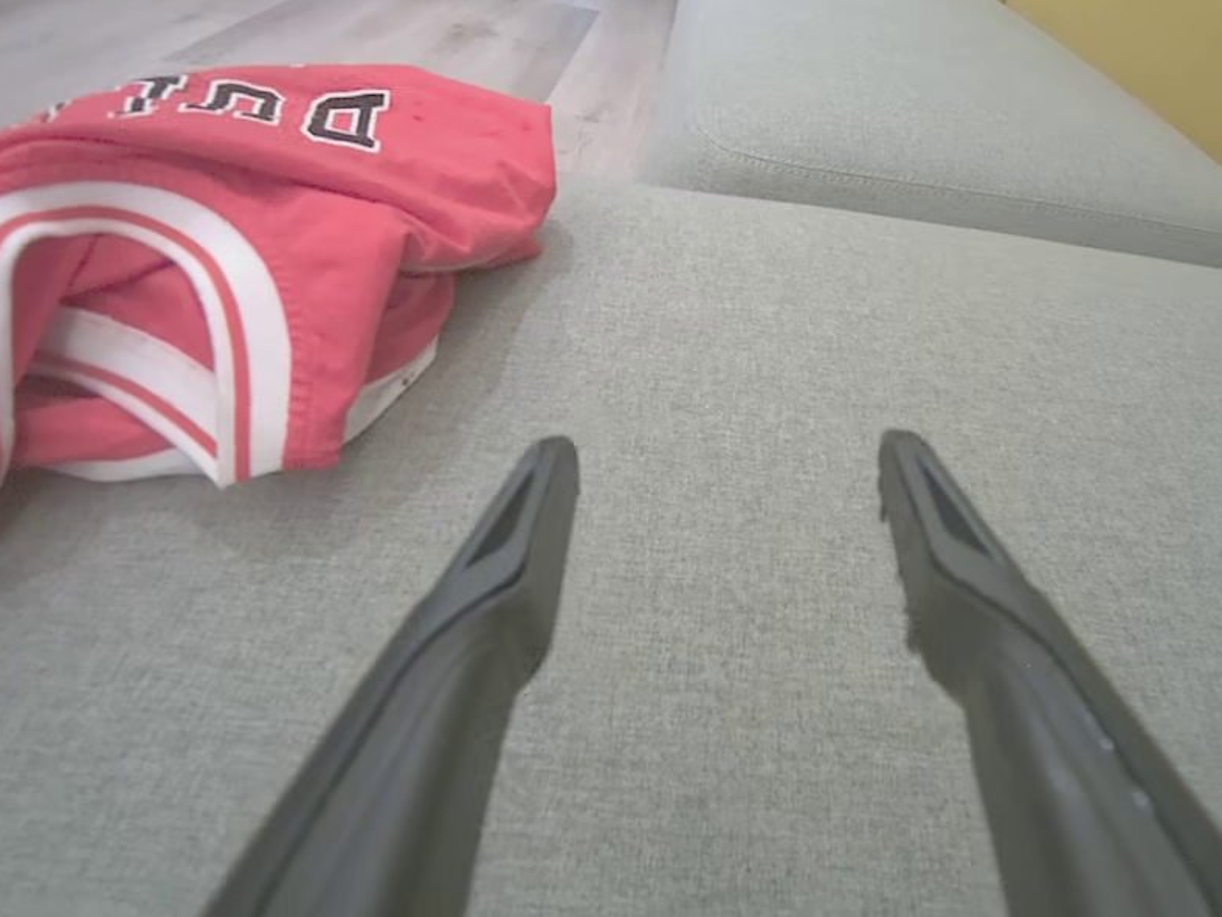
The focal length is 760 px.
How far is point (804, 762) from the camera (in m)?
0.18
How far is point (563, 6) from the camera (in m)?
2.18
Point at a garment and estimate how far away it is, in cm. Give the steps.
Pixel: (134, 264)
Edges: (31, 121), (171, 473)
Span in pixels = √((171 − 31)² + (473 − 121)²) = 379 px
True span ≈ 10.2 cm
Distance from the camera = focal length × true span ÷ span in pixels = 760 × 10.2 ÷ 379 = 20.5 cm
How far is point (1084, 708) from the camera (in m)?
0.06
